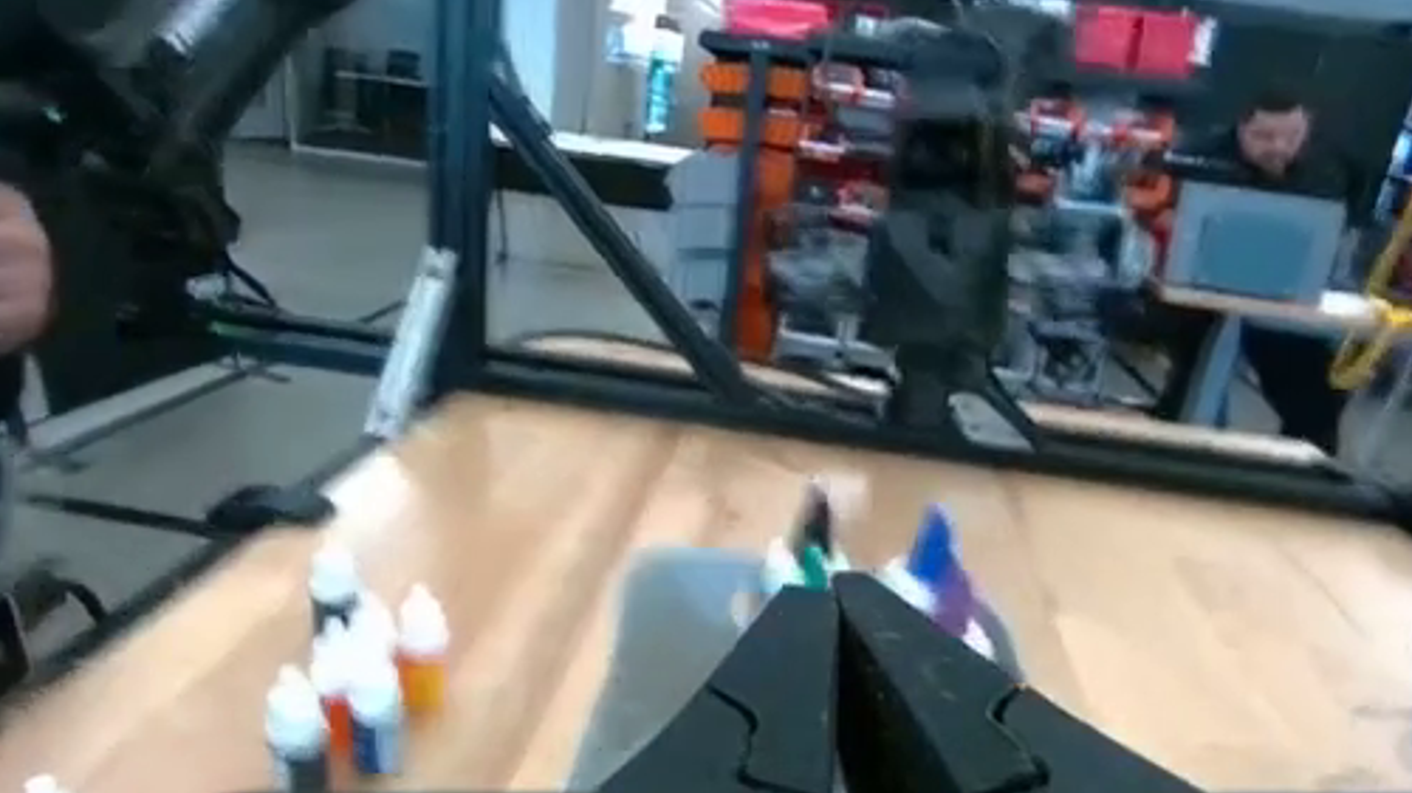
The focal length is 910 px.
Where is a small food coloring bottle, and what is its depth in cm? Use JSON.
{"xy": [419, 616], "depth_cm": 35.5}
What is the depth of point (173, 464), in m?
2.388
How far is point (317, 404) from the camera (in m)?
2.875
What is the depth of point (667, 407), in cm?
70.6
